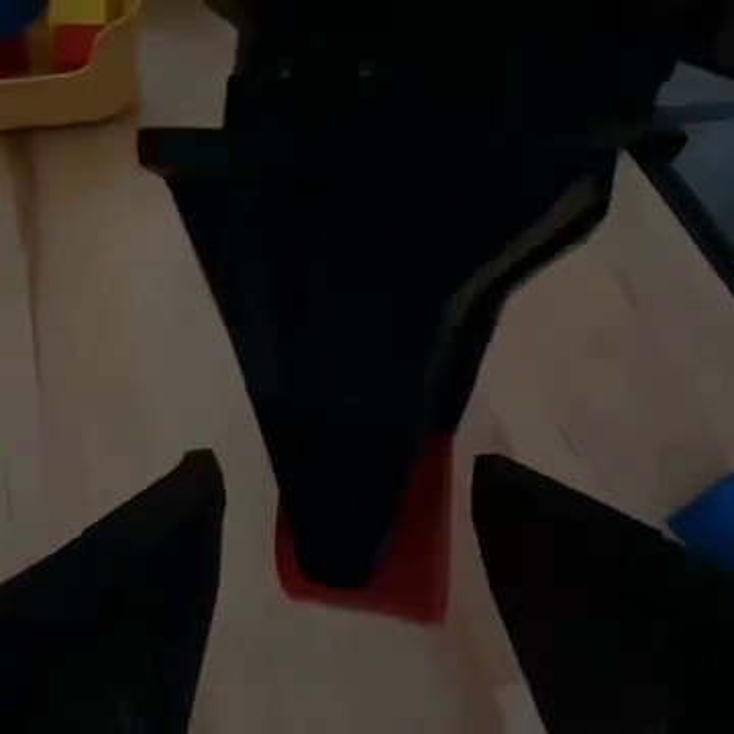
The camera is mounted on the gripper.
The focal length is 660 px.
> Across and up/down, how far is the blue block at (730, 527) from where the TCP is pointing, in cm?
15.0 right and 8.1 down
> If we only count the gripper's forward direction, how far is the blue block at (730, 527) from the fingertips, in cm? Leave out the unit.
11.3
